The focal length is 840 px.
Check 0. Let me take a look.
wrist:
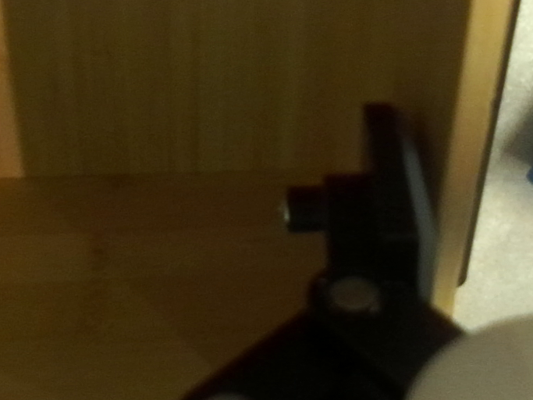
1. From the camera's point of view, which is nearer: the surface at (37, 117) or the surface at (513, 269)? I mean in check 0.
surface at (37, 117)
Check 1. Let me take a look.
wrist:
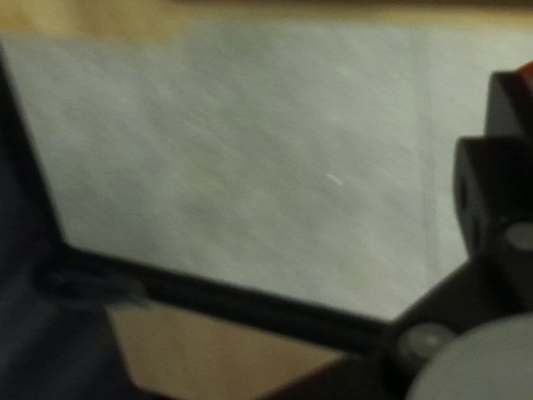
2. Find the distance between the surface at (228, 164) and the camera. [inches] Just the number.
21.9
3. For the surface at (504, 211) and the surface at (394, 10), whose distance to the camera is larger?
surface at (394, 10)
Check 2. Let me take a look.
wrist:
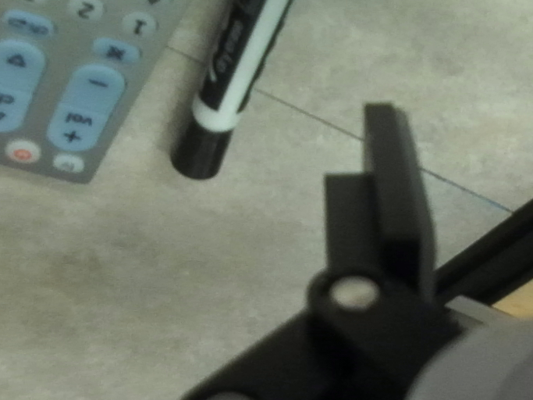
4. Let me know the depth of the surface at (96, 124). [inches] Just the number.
10.5
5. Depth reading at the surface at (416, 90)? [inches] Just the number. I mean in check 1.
17.8
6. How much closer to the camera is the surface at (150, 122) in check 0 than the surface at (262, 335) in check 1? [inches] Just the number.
14.9
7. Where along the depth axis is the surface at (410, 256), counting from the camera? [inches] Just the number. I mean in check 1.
20.8
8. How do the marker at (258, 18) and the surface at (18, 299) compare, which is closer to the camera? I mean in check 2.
marker at (258, 18)
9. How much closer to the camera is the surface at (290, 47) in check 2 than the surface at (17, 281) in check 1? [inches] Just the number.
22.0
